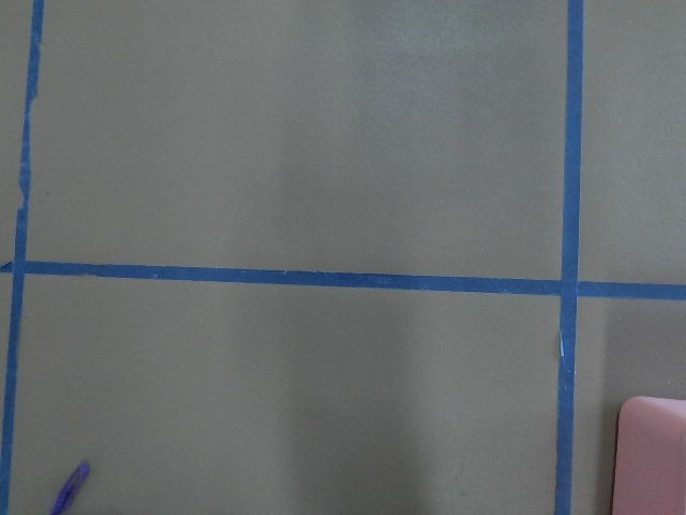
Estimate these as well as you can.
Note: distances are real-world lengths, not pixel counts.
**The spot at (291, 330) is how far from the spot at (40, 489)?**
22.9 centimetres

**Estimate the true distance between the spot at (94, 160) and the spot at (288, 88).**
15.9 centimetres

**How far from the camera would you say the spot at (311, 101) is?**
35.6 centimetres

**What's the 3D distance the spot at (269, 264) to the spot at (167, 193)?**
9.5 centimetres

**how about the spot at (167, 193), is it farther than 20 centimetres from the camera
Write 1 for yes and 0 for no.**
1

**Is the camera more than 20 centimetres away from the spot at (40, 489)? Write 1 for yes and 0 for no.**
1

